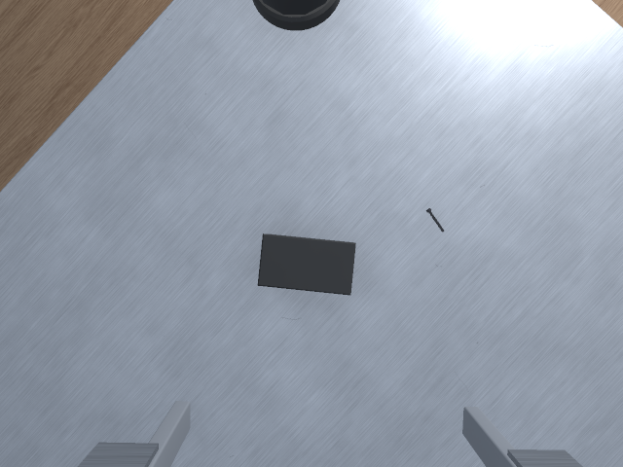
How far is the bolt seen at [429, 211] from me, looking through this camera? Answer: Approx. 41.2 cm
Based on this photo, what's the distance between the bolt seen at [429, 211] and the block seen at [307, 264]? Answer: Approx. 12.9 cm
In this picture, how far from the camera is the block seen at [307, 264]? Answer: Approx. 37.8 cm
